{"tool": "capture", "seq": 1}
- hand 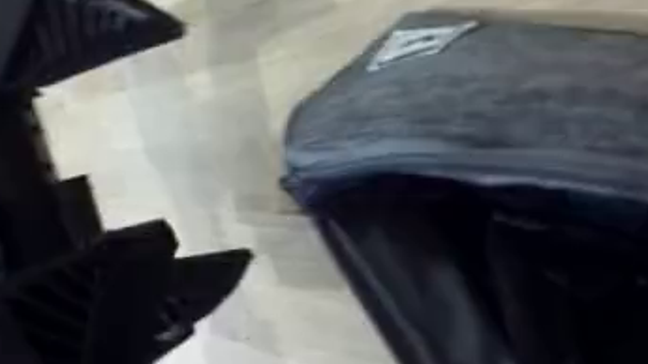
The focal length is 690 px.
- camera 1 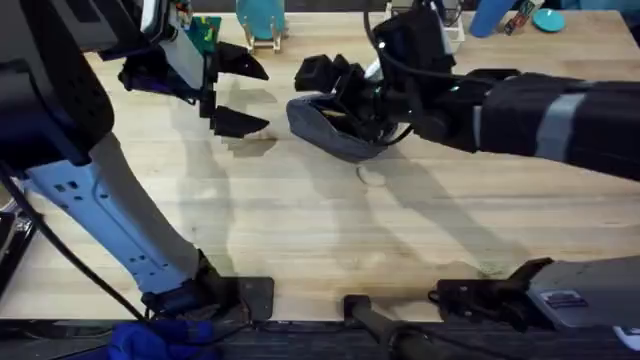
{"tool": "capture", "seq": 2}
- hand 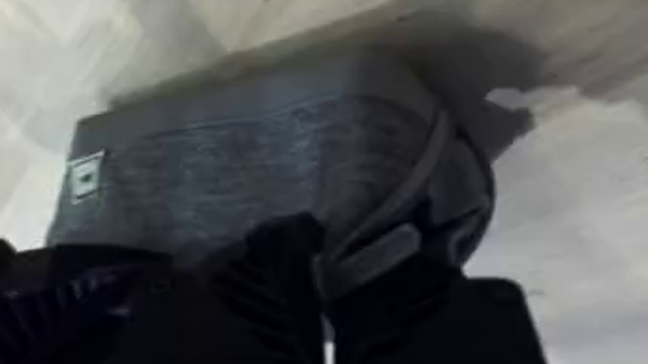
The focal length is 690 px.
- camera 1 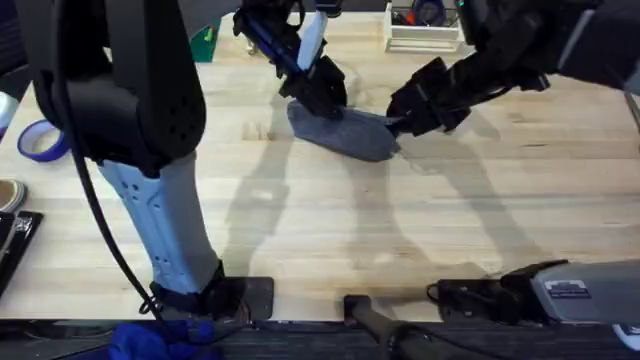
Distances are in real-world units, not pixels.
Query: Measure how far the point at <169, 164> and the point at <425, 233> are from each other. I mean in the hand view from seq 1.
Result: My estimate is 31.3 cm.
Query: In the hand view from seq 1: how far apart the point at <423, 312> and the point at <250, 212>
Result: About 23.4 cm, straight-line.
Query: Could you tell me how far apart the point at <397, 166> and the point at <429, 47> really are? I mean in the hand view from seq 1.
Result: Roughly 6.5 cm in a straight line.
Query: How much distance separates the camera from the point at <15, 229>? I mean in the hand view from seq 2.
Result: The point at <15, 229> sits about 53.7 cm away.
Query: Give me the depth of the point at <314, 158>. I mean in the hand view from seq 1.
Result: Looks like 21.0 cm.
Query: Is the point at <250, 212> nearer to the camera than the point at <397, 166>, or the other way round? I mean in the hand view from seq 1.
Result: The point at <397, 166>, by the look of it.
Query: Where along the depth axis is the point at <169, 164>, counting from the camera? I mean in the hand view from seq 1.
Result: 49.4 cm.
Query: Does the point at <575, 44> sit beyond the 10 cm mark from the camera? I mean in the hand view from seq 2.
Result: Yes.
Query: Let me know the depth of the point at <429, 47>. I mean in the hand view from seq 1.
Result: Looks like 22.7 cm.
